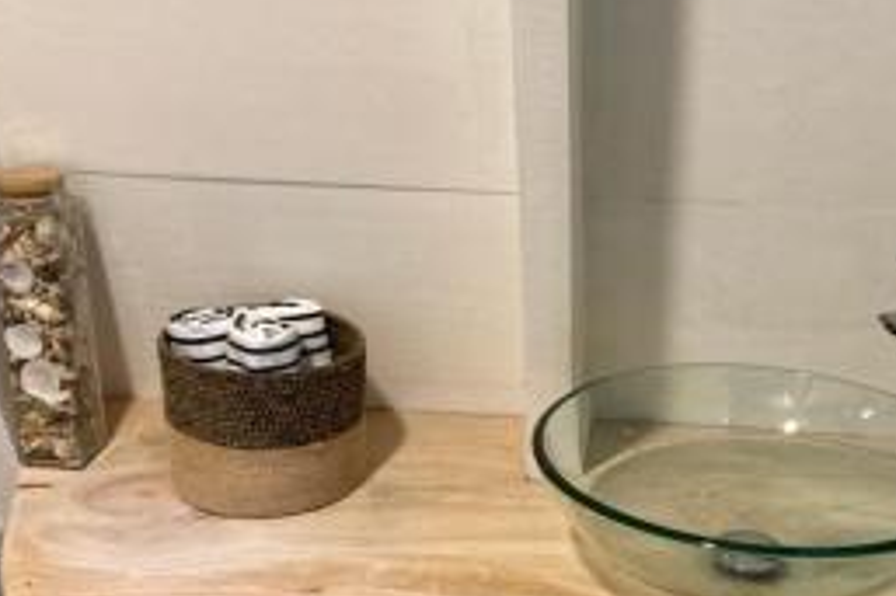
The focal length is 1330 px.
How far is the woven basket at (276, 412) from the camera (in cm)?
121.8
